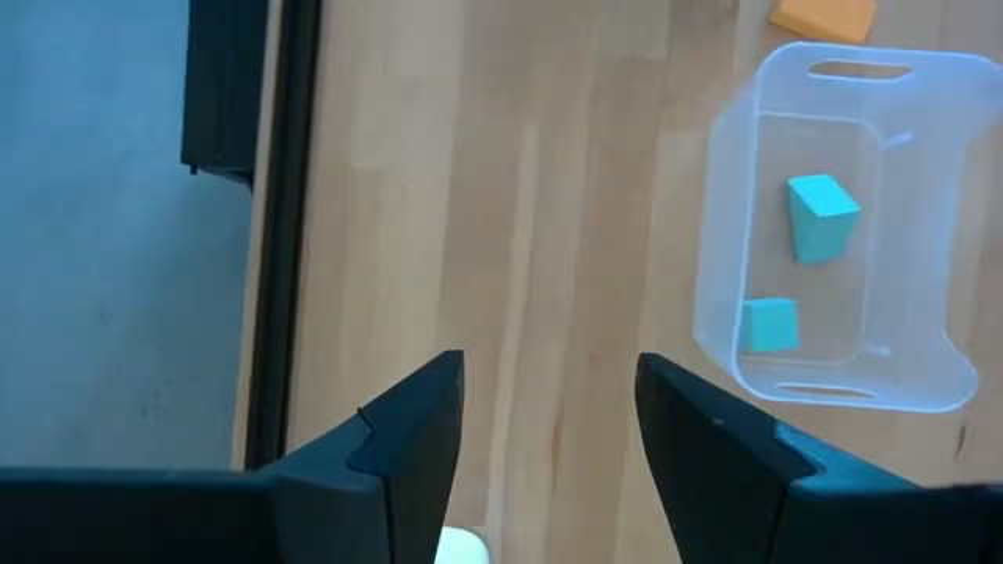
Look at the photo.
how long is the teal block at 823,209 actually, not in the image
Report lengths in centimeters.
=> ~6cm
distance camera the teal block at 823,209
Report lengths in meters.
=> ~0.33m
